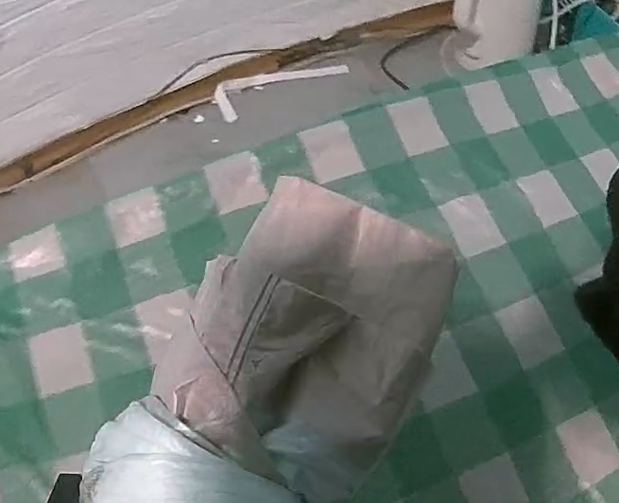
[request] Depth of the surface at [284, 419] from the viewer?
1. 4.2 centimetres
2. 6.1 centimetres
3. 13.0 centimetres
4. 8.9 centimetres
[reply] 4
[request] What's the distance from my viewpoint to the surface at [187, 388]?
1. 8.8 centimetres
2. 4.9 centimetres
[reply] 1
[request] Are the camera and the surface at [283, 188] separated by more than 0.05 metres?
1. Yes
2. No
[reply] 1
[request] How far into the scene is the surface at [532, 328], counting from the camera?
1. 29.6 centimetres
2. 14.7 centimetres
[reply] 1
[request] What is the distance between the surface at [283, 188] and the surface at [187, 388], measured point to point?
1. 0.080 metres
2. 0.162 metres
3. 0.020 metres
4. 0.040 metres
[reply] 4
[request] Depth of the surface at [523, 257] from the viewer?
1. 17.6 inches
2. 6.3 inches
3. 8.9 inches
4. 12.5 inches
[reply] 4
